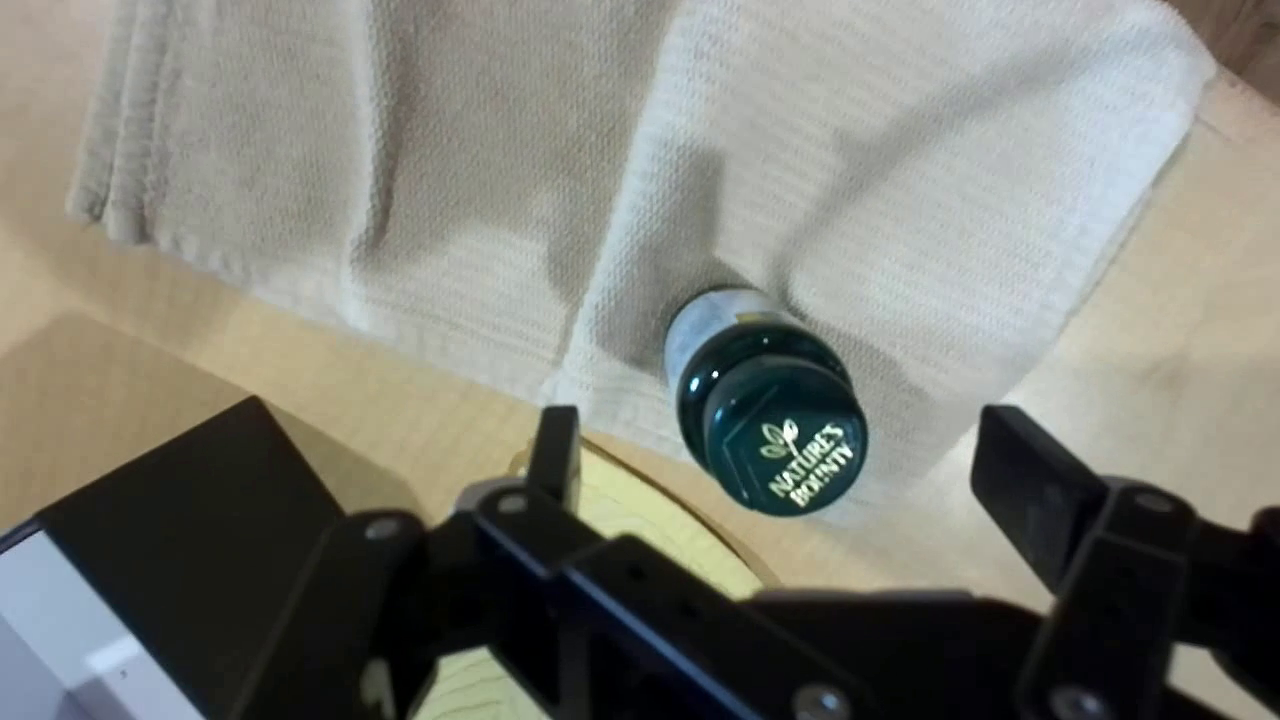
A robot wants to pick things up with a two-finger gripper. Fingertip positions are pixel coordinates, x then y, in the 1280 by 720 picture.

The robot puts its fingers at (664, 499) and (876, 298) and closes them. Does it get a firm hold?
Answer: Yes

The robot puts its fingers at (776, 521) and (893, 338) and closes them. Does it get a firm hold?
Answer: Yes

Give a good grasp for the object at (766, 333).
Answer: [[691, 517], [783, 257]]

